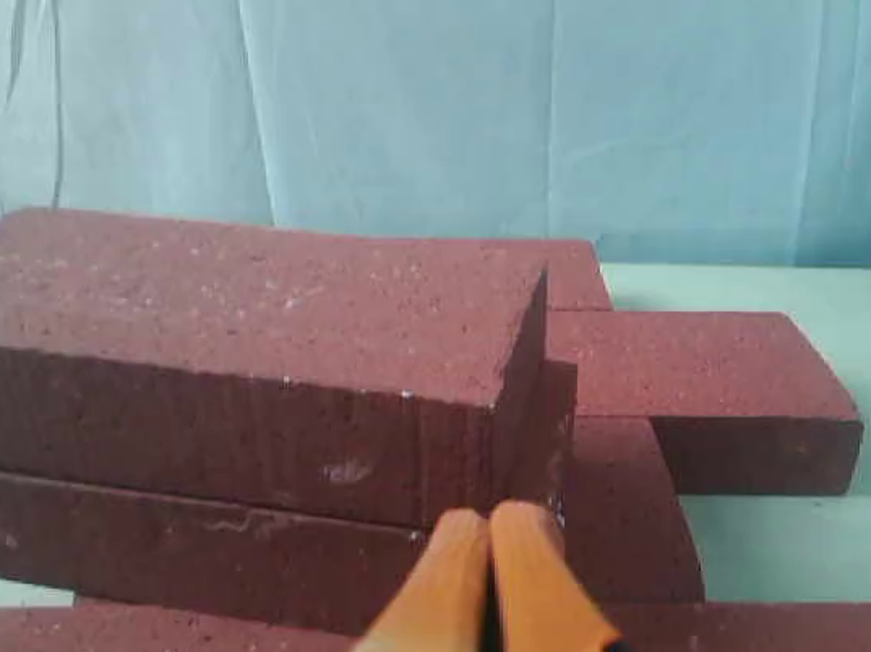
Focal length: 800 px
> Should the hand be moved left or right to match up with the stacked red bricks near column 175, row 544? Use a full sentence.
The stacked red bricks lie to the gripper's left.
> Should the hand be moved left or right to match up with the top brick? Use a full sentence.
The top brick lies to the gripper's left.
> how far in front of the tool tip is the stacked red bricks, along the approach
Use a full sentence.
The gripper's remaining advance to be level with the stacked red bricks is 13.4 cm.
> How far must you still advance to be level with the top brick? Use a full sentence.
The forward offset of the top brick from the gripper's fingertips along the gripper's axis is 16.6 cm.
